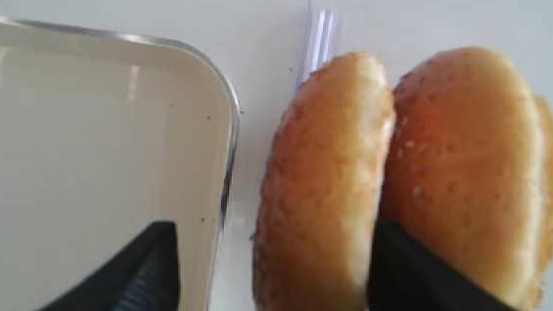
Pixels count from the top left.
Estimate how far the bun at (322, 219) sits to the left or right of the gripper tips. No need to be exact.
Right by 0.01 m.
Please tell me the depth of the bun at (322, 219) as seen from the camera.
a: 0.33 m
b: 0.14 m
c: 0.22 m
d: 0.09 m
d
